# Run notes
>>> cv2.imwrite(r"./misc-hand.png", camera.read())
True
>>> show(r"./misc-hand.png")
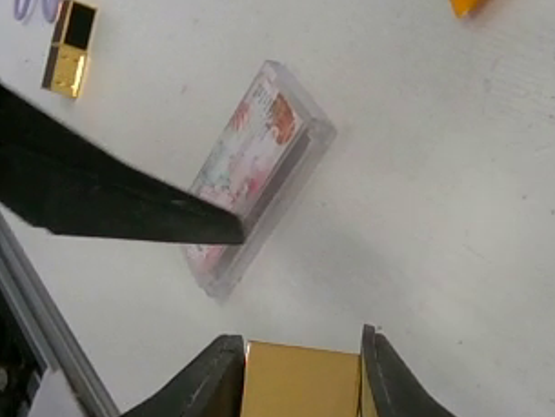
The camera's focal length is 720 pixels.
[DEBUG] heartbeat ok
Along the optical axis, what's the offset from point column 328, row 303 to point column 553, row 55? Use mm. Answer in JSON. {"result_mm": -70}
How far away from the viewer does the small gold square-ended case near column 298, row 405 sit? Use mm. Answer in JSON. {"result_mm": 130}
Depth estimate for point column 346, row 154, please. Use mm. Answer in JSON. {"result_mm": 345}
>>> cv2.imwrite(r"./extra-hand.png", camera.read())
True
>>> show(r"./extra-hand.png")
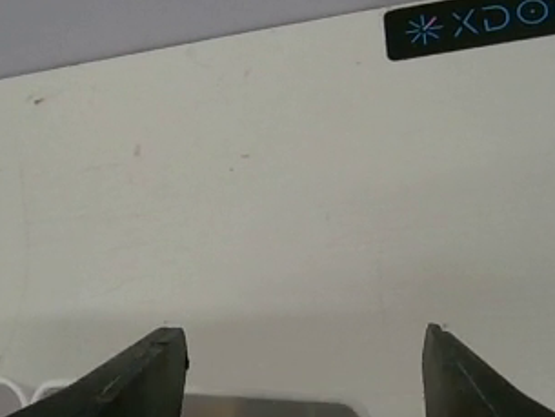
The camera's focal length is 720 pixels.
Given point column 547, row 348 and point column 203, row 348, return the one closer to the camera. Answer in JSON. {"result": "point column 547, row 348"}
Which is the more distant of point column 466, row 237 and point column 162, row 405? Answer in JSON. {"result": "point column 466, row 237"}
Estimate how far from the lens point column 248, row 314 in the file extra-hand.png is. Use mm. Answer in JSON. {"result_mm": 342}
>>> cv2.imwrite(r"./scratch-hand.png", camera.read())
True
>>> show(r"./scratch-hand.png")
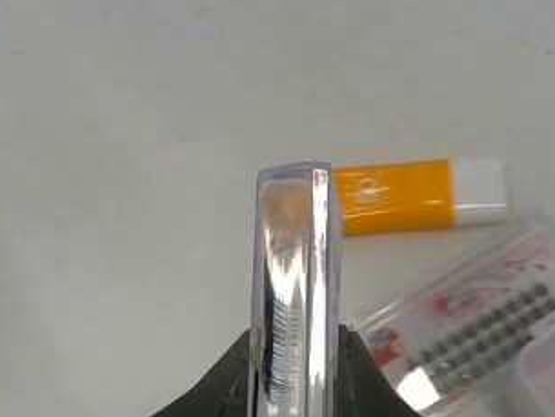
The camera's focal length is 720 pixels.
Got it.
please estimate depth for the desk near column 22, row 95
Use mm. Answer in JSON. {"result_mm": 453}
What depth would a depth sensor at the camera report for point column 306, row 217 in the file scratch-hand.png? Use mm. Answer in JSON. {"result_mm": 120}
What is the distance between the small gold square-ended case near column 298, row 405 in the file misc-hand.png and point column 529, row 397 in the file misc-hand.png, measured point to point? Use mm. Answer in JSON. {"result_mm": 150}
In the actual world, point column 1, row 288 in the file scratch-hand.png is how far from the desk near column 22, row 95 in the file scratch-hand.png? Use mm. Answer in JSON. {"result_mm": 124}
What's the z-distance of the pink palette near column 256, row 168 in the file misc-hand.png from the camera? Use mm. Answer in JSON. {"result_mm": 375}
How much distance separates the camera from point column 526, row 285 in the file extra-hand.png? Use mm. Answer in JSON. {"result_mm": 309}
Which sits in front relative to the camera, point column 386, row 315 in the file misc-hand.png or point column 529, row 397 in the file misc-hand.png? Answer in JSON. {"result": "point column 529, row 397 in the file misc-hand.png"}
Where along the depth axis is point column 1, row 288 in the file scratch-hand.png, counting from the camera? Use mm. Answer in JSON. {"result_mm": 400}
